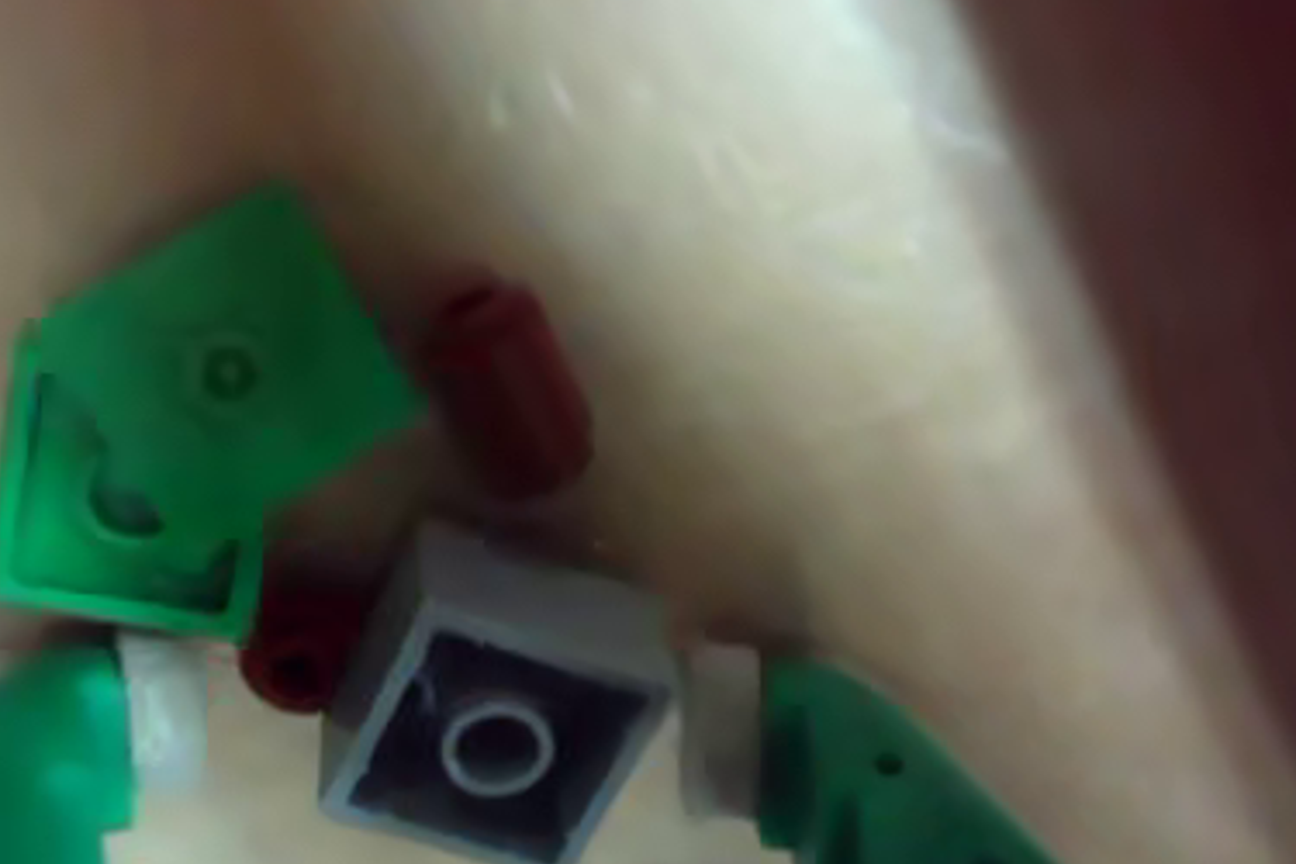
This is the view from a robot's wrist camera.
[INFO] the green plate seen at (198,430) span across: 2.6 centimeters.
[INFO] direct distance the small grey square Lego seen at (499,741)–the green plate seen at (198,430): 4.0 centimeters.
[INFO] sensor-to-bench seen at (831,164) distance: 10.6 centimeters.
